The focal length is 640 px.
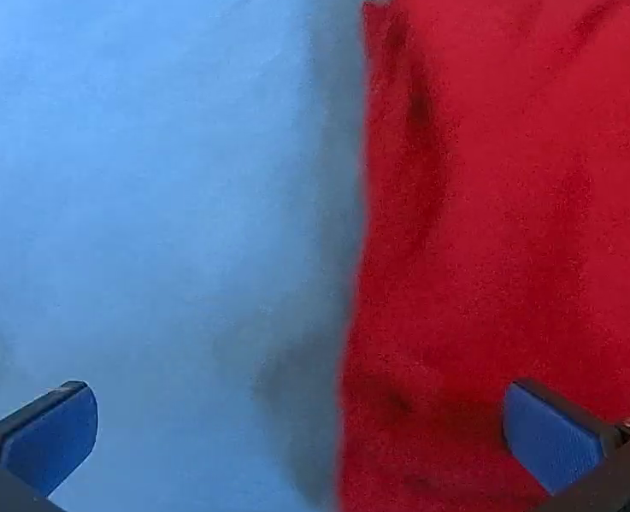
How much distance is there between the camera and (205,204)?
215 mm

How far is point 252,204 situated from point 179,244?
29 millimetres

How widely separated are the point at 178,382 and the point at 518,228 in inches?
4.70

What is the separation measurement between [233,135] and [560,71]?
13.9cm

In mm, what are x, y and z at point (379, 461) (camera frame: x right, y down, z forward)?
(18, 57, 171)

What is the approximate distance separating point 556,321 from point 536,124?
0.08 metres

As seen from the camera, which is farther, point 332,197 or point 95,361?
point 332,197

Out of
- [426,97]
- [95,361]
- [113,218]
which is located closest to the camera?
[95,361]

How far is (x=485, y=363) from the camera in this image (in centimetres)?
18.3

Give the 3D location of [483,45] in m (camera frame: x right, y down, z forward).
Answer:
(0.072, -0.089, 0.254)

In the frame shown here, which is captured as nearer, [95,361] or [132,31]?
[95,361]

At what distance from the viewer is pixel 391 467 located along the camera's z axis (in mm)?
170

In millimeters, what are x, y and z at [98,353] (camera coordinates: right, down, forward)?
(-65, 30, 183)

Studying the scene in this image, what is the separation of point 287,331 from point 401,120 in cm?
9.6

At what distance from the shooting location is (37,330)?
184 millimetres

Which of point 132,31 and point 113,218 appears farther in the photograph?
point 132,31

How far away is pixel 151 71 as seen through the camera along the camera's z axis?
24.8cm

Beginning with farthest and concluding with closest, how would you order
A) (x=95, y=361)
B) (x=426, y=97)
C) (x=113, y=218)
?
(x=426, y=97) → (x=113, y=218) → (x=95, y=361)

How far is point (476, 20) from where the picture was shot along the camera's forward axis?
26.3 cm

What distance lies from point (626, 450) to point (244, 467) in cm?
11.1

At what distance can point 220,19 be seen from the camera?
269mm

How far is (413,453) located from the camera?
17.0 cm

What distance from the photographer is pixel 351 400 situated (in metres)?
0.18
